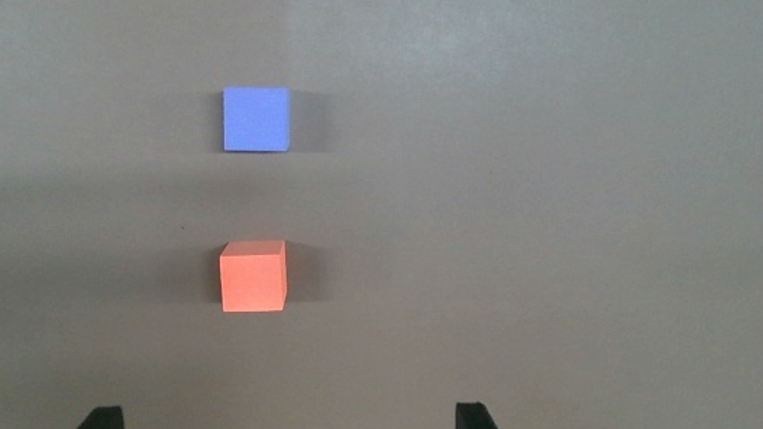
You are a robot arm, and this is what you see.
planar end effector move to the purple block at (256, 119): left 5.3 centimetres, then up 10.2 centimetres
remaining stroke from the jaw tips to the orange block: 40.3 centimetres
